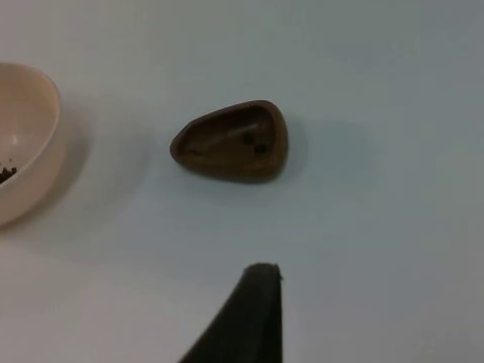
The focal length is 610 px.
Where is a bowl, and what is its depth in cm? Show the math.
Position in the image: (25, 141)
Edges: (26, 65), (26, 212)
Size in pixels = 212 - 65 = 147 px
True size: about 12.0 cm
Distance = focal length * true size / size in pixels = 610 * 12.0 / 147 = 49.8 cm
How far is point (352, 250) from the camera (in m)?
0.438
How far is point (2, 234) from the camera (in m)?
0.471
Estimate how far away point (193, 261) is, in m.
0.443
